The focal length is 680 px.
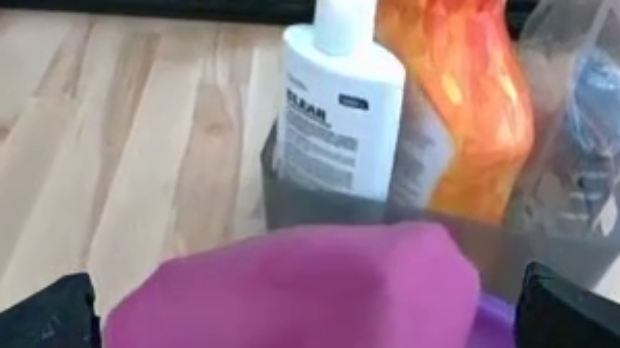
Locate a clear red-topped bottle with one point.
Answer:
(610, 57)

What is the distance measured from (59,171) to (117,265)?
10.3 cm

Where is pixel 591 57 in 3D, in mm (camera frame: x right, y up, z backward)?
(140, 58, -354)

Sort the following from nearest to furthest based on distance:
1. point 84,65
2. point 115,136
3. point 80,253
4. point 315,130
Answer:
point 315,130 < point 80,253 < point 115,136 < point 84,65

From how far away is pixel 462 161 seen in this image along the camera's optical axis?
0.368 meters

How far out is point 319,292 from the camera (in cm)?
19.1

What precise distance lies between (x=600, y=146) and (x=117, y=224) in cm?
28.6

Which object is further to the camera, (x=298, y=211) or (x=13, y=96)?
(x=13, y=96)

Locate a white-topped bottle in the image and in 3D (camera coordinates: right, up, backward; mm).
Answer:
(340, 107), at (14, 32, -334)

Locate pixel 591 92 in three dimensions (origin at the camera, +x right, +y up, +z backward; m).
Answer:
(0.142, 0.041, -0.359)

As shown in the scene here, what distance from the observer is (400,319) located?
0.175 m

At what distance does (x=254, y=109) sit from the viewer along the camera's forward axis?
1.796 ft

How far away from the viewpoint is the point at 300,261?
20.2cm

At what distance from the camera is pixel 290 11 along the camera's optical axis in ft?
2.156

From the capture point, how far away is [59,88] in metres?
0.547

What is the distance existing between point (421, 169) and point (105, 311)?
19.3 centimetres

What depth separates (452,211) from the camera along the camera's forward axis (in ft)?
1.242

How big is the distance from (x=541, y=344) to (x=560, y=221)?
0.981 ft

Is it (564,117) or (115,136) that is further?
(115,136)
